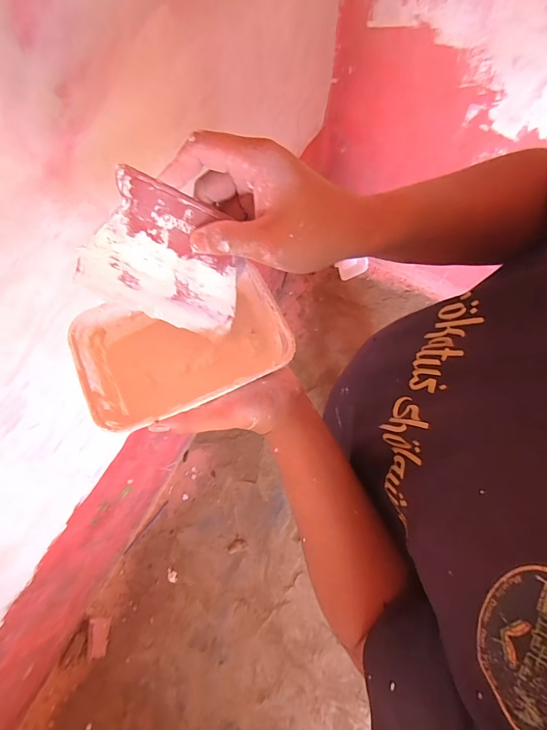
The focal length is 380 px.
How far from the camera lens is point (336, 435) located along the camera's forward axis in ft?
1.377

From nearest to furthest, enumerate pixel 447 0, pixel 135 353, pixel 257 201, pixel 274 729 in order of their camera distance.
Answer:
pixel 257 201, pixel 135 353, pixel 447 0, pixel 274 729

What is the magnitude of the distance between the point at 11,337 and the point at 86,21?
0.367 metres

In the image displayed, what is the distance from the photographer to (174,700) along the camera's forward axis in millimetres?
1314

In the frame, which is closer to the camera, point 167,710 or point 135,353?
point 135,353

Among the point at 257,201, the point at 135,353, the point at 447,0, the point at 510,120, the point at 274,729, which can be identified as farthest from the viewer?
the point at 274,729

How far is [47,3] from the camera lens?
1.188ft

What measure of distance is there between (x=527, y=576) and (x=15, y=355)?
1.939 ft

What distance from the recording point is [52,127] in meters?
0.418

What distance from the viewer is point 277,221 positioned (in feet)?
0.813

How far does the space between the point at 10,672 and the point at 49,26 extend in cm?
145.0

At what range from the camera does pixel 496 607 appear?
17.1 centimetres

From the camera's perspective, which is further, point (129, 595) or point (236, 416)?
point (129, 595)

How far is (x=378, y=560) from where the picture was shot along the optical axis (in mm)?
336

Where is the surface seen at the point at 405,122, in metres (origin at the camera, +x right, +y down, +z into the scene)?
(0.377, -0.692, 1.090)

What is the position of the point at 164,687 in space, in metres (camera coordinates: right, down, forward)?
(-0.383, 1.134, 1.328)

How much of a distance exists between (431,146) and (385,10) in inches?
13.97

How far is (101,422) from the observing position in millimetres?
297

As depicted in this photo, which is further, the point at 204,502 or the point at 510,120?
the point at 204,502

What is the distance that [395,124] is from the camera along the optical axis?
110.9 centimetres

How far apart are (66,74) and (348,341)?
1.326m

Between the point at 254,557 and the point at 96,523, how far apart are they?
60.1 centimetres

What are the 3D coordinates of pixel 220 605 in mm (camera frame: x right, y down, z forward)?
(-193, 882, 1385)
